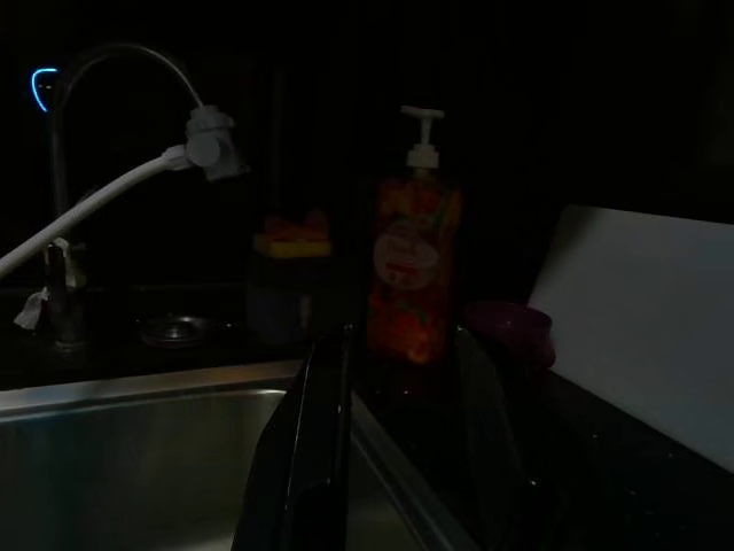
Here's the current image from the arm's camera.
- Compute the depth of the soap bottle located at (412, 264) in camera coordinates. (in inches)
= 19
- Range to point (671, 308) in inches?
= 18
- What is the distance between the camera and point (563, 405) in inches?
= 18
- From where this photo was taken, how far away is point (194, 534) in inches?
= 19
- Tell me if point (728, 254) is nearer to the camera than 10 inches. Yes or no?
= no
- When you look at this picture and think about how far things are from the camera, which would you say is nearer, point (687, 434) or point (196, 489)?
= point (687, 434)
